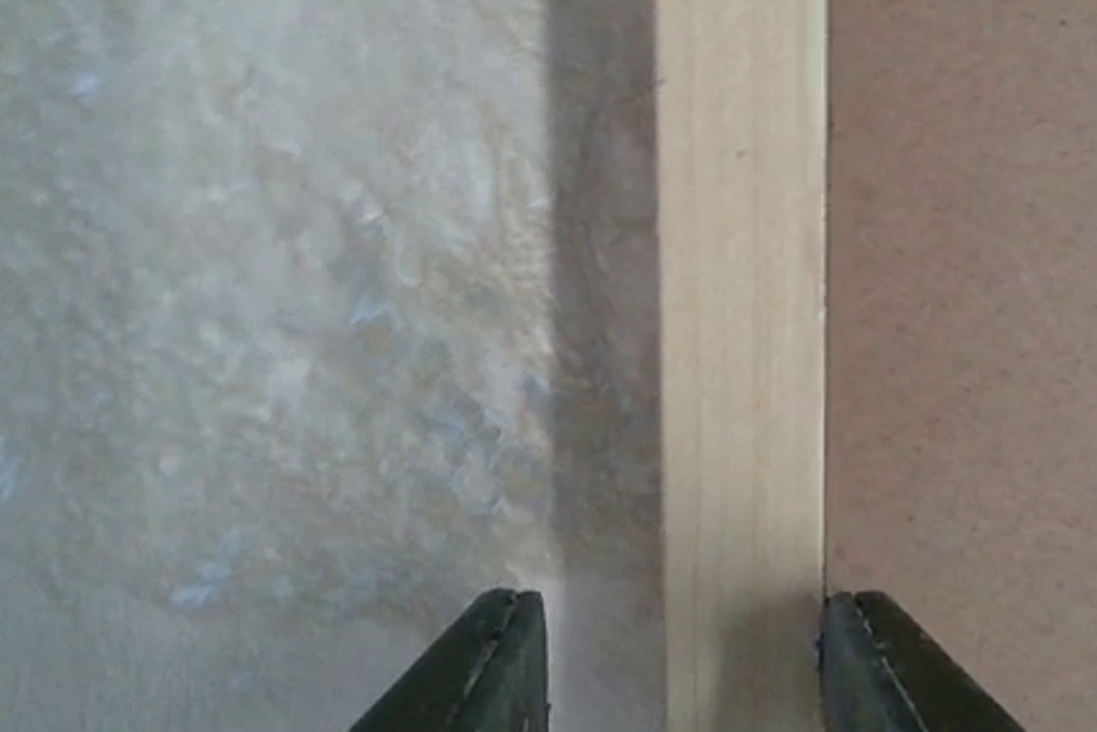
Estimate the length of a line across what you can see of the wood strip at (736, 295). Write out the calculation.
Real size ≈ 1.5 cm
Edge pixels: (664, 295), (822, 295)
Apparent size = 822 - 664 = 158 px
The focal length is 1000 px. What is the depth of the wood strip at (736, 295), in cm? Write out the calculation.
Depth = focal length · real size / apparent size = 1000 · 1.5 / 158 = 9.5 cm
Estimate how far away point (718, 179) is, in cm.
9.5
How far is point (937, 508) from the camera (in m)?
0.108
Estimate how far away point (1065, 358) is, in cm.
10.5
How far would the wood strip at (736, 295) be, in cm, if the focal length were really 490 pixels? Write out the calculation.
Depth = focal length · real size / apparent size = 490 · 1.5 / 158 = 4.7 cm
